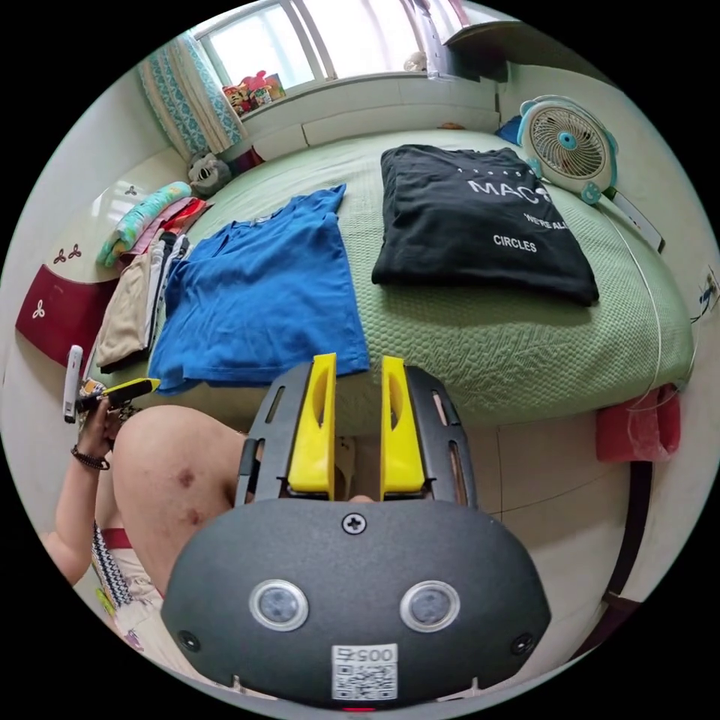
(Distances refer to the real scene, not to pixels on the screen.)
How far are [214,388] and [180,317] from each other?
22.0 cm

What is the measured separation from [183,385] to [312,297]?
286 millimetres

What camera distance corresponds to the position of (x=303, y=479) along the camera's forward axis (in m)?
0.061

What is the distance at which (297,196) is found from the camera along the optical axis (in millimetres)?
395

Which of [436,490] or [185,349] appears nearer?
[436,490]

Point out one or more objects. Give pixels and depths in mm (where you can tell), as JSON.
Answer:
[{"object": "folded black t-shirt", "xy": [481, 217], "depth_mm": 177}, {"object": "small fan", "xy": [570, 142]}, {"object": "blue t-shirt", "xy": [262, 300], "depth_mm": 270}]

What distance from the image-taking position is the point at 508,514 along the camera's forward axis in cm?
45.4

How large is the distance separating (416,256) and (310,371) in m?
0.159

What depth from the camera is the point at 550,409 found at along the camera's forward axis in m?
0.186

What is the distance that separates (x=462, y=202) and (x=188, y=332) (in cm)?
47.2

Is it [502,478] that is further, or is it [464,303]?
[502,478]

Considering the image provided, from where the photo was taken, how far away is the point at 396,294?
0.717 ft

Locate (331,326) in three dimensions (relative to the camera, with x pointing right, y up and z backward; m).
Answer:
(-0.036, 0.043, -0.227)

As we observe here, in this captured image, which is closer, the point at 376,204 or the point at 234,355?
the point at 234,355

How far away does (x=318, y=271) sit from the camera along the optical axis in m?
0.262

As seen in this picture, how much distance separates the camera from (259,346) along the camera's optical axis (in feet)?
0.802

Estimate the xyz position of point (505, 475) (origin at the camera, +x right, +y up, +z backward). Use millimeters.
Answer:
(435, -336, -507)

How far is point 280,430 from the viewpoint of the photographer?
74 millimetres
